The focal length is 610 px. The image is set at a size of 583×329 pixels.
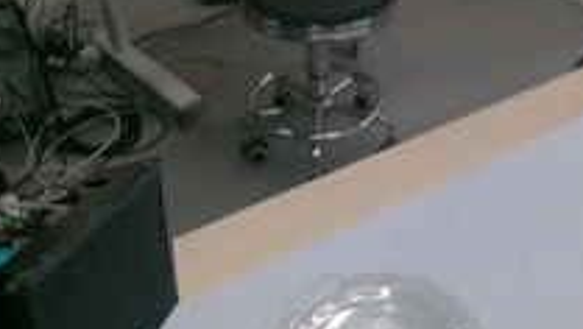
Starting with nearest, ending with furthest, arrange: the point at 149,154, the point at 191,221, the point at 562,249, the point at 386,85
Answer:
the point at 562,249
the point at 191,221
the point at 149,154
the point at 386,85

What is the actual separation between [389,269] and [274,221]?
0.104 m

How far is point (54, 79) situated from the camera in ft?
5.807

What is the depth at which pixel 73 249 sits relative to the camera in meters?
0.075

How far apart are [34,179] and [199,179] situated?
356mm

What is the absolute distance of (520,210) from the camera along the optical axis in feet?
1.388

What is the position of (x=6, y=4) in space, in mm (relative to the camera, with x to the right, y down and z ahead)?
(-618, -351, 1427)

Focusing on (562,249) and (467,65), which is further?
(467,65)

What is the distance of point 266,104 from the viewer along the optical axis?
5.501ft

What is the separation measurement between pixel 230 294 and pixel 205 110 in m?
1.318

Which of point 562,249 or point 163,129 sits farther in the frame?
point 163,129

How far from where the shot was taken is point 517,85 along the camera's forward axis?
1684 mm

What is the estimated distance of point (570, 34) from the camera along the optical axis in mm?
1909

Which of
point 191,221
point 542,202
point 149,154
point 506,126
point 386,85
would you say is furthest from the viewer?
point 386,85

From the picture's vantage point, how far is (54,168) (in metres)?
1.467

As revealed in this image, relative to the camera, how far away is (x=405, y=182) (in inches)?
19.00

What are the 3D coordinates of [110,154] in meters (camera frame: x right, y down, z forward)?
(-0.429, -0.022, 1.523)

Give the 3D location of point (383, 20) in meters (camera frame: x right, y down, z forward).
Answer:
(0.185, -0.284, 1.197)

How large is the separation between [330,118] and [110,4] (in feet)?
2.206

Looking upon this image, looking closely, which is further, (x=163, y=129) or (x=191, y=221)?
(x=163, y=129)

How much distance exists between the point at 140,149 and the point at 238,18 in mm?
738

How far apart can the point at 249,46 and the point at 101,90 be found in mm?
469

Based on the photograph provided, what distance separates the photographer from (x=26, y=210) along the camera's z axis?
4.314 feet
